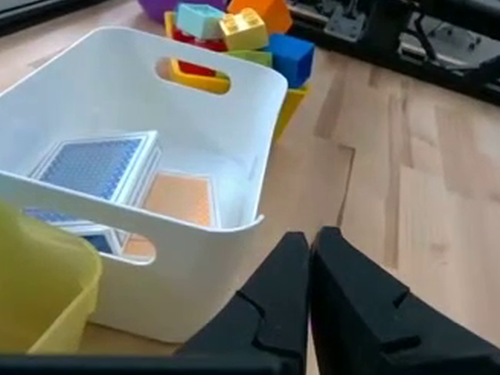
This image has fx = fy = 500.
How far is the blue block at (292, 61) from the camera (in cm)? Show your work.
Physical size ~ 3.2 cm
Opposite edges: (273, 59), (311, 64)
Size in pixels = sqrt((311 - 273)**2 + (64 - 59)**2) = 38 px
Depth = focal length * physical size / size in pixels = 500 * 3.2 / 38 = 42.1 cm
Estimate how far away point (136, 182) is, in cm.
27.6
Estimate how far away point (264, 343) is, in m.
0.06
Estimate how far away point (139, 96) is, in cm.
37.1
